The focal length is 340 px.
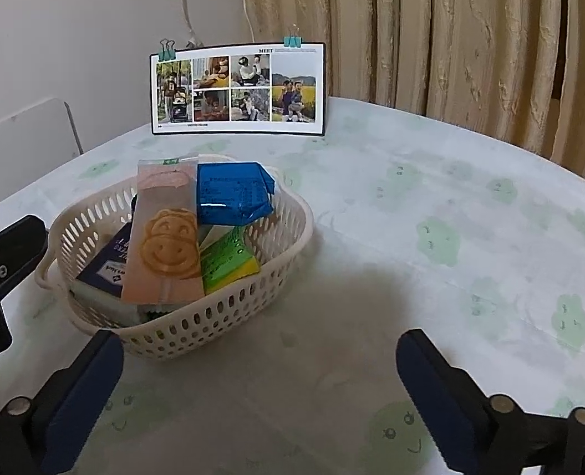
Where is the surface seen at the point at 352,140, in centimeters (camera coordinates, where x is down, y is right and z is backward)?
(-14.0, 8.9, -47.7)

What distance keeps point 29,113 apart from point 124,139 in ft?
1.560

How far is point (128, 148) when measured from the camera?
0.488 m

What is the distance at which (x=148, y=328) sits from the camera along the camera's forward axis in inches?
5.74

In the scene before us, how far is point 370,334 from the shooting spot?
22.5 cm

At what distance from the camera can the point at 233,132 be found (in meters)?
0.510

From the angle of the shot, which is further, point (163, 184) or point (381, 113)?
point (381, 113)

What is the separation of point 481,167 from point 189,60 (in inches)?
18.40

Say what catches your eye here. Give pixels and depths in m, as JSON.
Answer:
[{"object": "table", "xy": [456, 248], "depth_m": 0.293}]

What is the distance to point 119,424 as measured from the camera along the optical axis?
0.168 m

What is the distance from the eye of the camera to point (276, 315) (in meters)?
0.240

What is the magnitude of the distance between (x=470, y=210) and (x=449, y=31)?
609mm

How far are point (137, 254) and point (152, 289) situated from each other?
2.2cm

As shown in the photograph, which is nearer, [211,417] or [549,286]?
[211,417]

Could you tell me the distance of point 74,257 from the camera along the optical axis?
0.218 metres

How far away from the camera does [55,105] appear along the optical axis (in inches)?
28.50

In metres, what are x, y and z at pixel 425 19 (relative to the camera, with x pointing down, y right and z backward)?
(-0.542, 0.350, -0.686)
